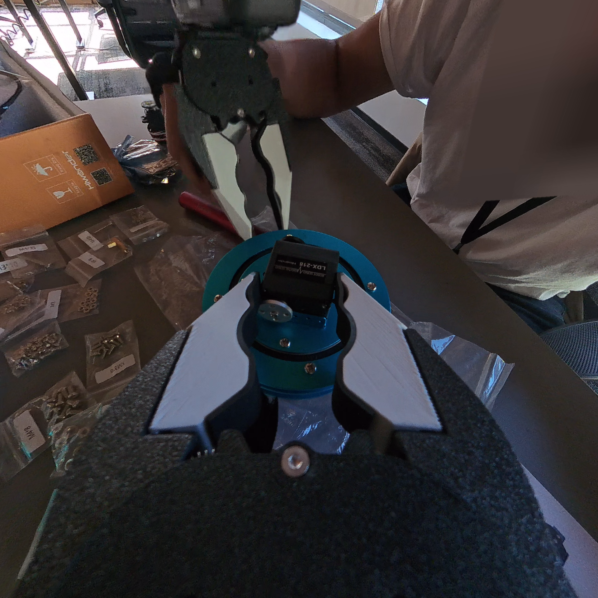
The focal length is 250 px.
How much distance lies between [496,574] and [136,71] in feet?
11.783

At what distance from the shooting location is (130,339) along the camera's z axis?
0.708ft

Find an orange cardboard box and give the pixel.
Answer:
[55,168]

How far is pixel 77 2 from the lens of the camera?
10.499 feet

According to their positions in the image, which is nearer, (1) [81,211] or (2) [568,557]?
(2) [568,557]

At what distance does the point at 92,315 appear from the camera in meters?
0.227

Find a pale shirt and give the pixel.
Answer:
(485, 129)

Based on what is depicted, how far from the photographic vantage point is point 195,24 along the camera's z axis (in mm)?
169

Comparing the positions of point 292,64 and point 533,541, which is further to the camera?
point 292,64

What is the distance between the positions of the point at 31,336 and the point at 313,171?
36.6 centimetres

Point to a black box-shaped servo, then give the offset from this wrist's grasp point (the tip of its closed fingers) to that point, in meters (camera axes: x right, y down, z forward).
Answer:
(299, 278), offset (0.000, 0.003, -0.015)

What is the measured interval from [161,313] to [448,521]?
0.243 m

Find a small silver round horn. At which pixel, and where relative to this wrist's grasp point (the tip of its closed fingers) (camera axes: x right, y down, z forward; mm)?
[275, 312], offset (-13, 22, -15)

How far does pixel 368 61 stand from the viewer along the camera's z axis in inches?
14.63

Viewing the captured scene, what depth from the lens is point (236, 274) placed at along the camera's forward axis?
0.170 meters

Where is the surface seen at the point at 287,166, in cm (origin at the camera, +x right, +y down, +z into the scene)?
(-1.2, -12.9, 24.3)

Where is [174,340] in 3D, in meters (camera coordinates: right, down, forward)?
(-0.043, 0.014, 0.087)

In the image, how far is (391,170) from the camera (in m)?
1.746

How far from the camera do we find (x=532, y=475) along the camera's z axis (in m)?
0.181

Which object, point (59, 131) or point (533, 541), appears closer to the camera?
point (533, 541)

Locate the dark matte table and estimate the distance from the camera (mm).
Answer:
(404, 226), 317 mm

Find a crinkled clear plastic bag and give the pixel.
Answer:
(466,356)

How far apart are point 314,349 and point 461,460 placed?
0.301ft
